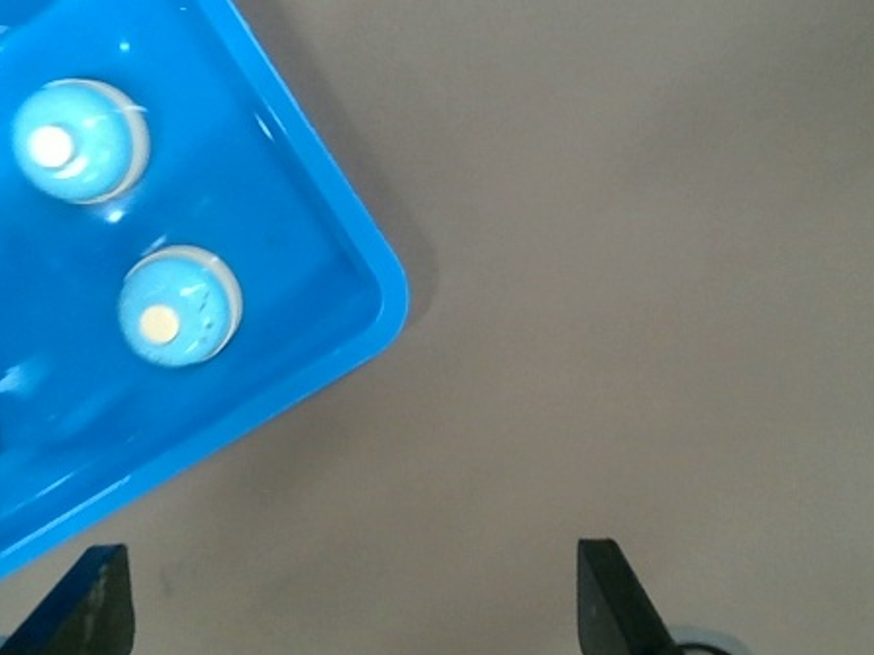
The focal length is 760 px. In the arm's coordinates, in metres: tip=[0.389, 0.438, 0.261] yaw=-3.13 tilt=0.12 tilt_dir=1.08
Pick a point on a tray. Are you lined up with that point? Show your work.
Tray: pixel (302, 226)
Going straight down, the gripper lands at: (405, 293)
Gap right in the picture ≈ -0.058 m
Gap up in the picture ≈ 0.031 m
Picture right, in the arm's axes = (cos(yaw), sin(yaw)) = (cos(-3.13), sin(-3.13)) = (-1.000, -0.012)
Picture up, in the arm's axes = (-sin(yaw), cos(yaw)) = (0.012, -1.000)
Move = gap right · picture right + gap up · picture up = -0.058 · (-1.000, -0.012) + 0.031 · (0.012, -1.000) = (0.058, -0.030) m
Target = tip + move = (0.389, 0.438) + (0.058, -0.030) = (0.447, 0.408) m
Distance to move = √(0.058² + (-0.030)²) = 0.065 m
Lined up (within 0.02 m)? 0.065 ≥ 0.02, so no
